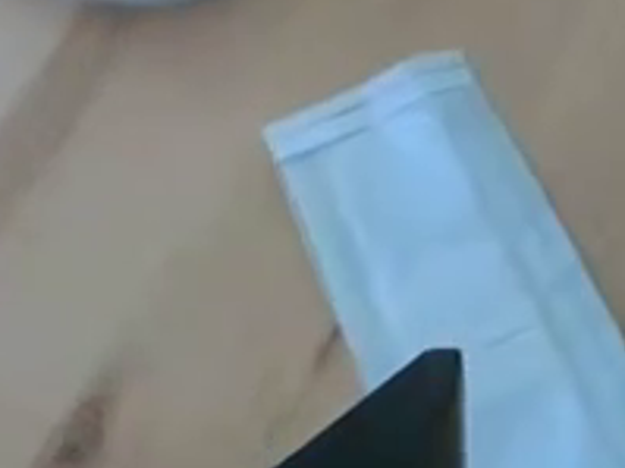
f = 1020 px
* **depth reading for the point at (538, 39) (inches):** 6.4
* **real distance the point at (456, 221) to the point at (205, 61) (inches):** 2.3
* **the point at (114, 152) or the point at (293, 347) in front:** point at (293, 347)
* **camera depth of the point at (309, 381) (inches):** 5.8
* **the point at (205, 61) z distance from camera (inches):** 7.2
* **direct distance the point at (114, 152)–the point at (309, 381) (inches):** 2.2
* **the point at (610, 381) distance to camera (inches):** 5.2
